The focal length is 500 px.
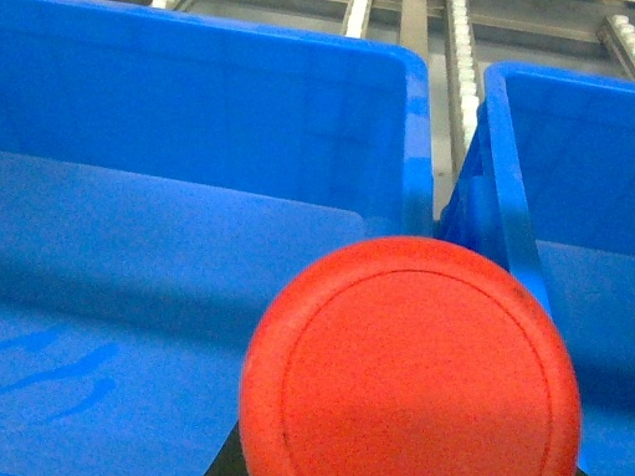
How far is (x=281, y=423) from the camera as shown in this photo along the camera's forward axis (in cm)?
6.3

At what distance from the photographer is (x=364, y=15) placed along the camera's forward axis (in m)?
0.795

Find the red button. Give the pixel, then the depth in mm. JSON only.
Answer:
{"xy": [411, 390], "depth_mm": 63}

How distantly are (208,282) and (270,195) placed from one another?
103 millimetres

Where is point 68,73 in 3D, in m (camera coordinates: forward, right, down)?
(0.391, -0.192, -0.127)

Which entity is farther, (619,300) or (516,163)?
(619,300)

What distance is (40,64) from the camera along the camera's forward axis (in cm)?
38.9

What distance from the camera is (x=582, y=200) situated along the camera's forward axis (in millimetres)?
409

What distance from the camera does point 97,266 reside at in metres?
0.395

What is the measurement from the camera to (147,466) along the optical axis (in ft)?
0.983

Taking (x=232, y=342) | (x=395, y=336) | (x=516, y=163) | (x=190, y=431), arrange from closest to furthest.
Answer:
(x=395, y=336) → (x=516, y=163) → (x=190, y=431) → (x=232, y=342)

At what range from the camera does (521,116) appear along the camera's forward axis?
0.361 metres

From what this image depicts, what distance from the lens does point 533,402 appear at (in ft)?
0.207

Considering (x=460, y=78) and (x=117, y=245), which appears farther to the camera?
(x=460, y=78)

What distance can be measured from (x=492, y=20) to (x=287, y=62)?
27.57 inches

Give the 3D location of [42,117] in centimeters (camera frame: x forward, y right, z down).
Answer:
(42.7, -23.2, -10.2)
